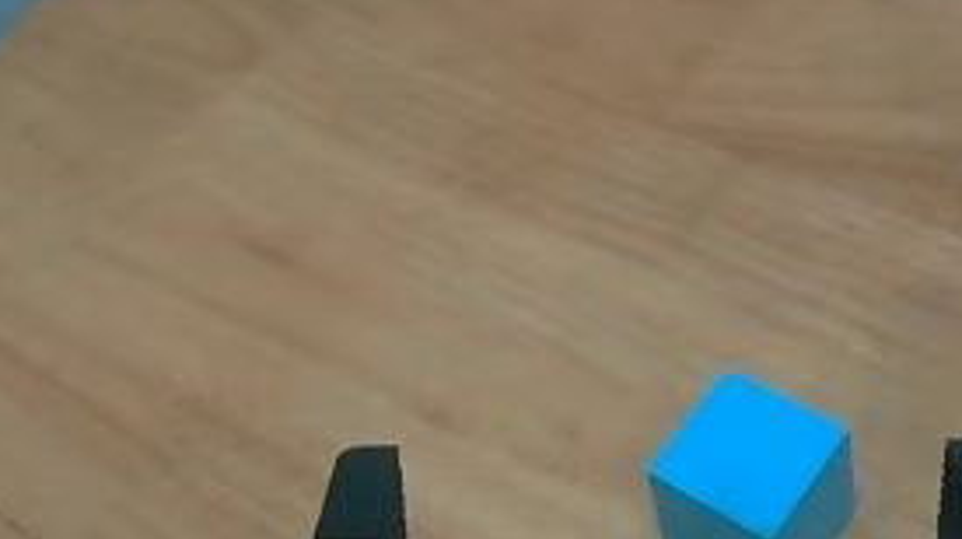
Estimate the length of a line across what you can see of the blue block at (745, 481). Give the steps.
Real span ~ 3.9 cm
Edge pixels: (676, 437), (836, 538)
Span in the image = sqrt((836 - 676)**2 + (538 - 437)**2) = 189 px
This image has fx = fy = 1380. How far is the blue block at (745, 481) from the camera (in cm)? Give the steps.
Distance = focal length * real span / span in the image = 1380 * 3.9 / 189 = 28.5 cm
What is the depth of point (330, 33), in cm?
45.2
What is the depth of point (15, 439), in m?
0.35
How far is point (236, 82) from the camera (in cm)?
44.1
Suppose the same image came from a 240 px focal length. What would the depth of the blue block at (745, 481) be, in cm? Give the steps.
Distance = focal length * real span / span in the image = 240 * 3.9 / 189 = 5.0 cm
